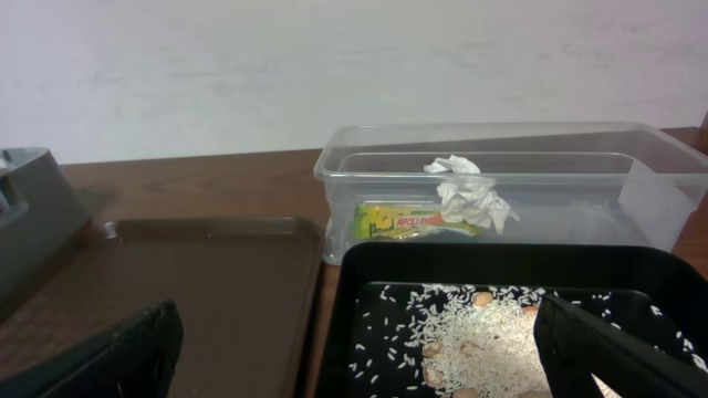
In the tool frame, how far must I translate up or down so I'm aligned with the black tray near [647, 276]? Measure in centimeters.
11.2 centimetres down
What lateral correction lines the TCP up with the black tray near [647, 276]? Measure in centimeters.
24.6 centimetres to the right
